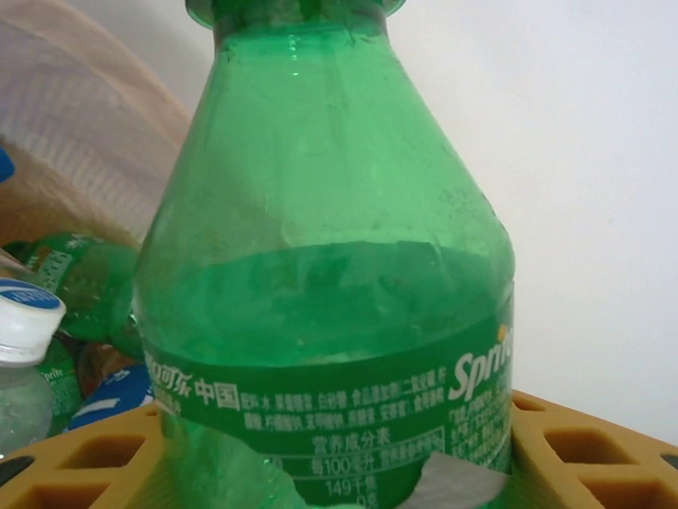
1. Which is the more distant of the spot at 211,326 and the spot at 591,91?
The spot at 591,91.
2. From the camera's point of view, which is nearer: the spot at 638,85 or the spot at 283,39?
The spot at 283,39.
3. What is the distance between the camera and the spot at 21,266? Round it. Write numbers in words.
Twenty-two centimetres.
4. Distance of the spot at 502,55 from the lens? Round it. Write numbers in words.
Thirty-three centimetres.
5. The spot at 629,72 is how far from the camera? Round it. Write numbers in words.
Thirty-two centimetres.
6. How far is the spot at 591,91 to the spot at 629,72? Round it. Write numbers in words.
Three centimetres.
